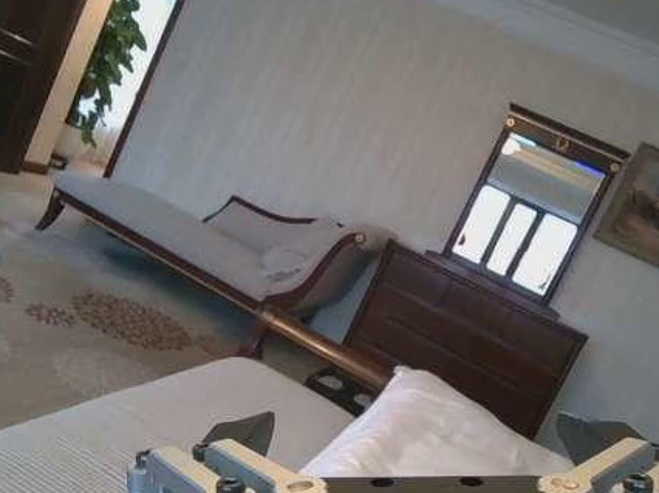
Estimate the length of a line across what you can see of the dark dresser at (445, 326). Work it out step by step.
Actual span ≈ 112.2 cm
Opposite edges: (371, 289), (560, 384)
Apparent span = √((560 - 371)² + (384 - 289)²) = 212 px
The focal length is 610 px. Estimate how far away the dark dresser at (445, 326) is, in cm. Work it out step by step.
Depth = focal length × actual span / apparent span = 610 × 112.2 / 212 = 322.8 cm
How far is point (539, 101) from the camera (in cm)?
360.8
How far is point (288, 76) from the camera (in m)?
3.95
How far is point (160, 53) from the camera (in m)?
4.14
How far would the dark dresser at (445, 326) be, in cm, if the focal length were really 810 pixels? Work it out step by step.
Depth = focal length × actual span / apparent span = 810 × 112.2 / 212 = 428.7 cm
